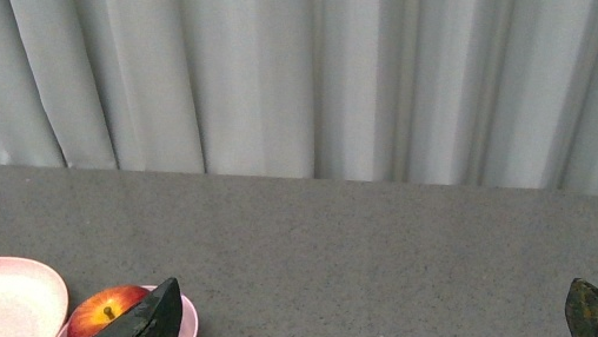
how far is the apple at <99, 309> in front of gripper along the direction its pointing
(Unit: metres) 0.208 m ahead.
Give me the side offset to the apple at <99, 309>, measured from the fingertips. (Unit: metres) Around 0.198 m to the left.
